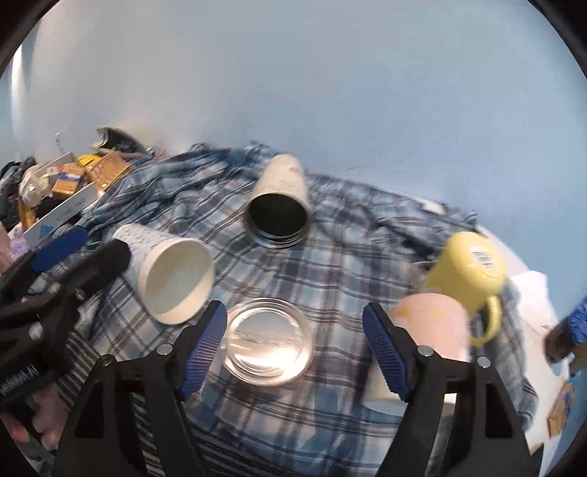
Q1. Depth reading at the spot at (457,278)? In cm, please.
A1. 17.0

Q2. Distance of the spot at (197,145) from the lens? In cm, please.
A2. 43.6

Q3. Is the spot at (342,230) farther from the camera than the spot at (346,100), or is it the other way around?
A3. spot at (346,100)

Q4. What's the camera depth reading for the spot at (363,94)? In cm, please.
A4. 31.6

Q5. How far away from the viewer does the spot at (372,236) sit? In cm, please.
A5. 29.0

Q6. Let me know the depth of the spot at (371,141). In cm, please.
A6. 37.4

